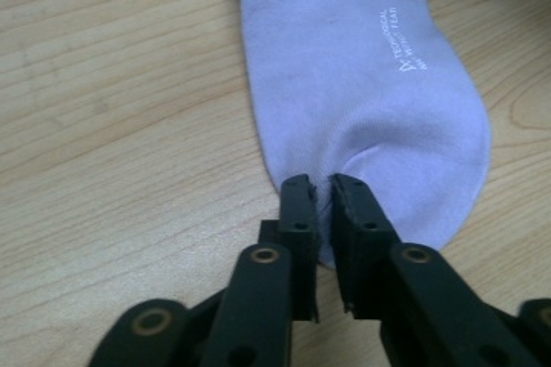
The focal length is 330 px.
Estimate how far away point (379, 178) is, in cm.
10.2
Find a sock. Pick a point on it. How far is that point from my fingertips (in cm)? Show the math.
Where the fingertips would meet: at (316, 190), depth ≈ 11.2 cm
Sock: at (369, 109), depth ≈ 10.1 cm
Forward = object depth - fingertip depth = 10.1 - 11.2 = -1.1 cm
Right of the fingertips ≈ 1.5 cm
Down from the fingertips ≈ -2.5 cm
Distance = sqrt(forward^2 + right^2 + down^2) = sqrt((-1.1)^2 + 1.5^2 + (-2.5)^2) = 3.1 cm
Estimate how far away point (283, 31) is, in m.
0.125
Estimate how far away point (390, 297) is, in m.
0.071
